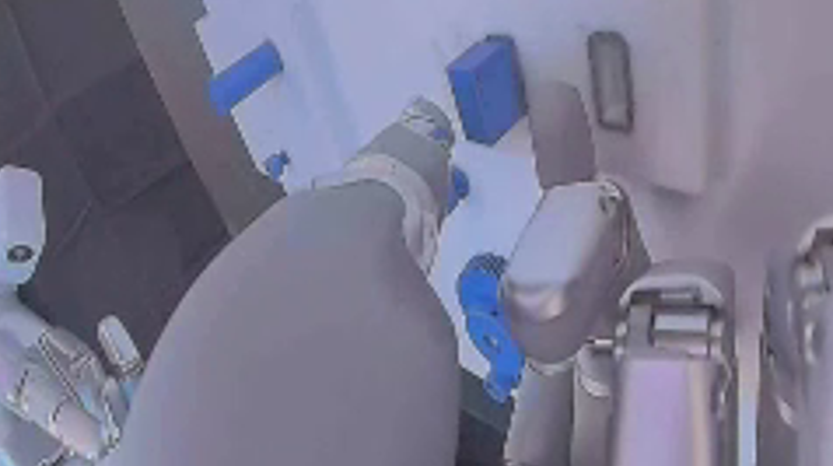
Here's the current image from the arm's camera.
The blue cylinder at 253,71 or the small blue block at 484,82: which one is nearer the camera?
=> small blue block
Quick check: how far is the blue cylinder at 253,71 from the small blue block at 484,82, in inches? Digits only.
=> 5.8
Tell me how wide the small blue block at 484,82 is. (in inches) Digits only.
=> 0.7
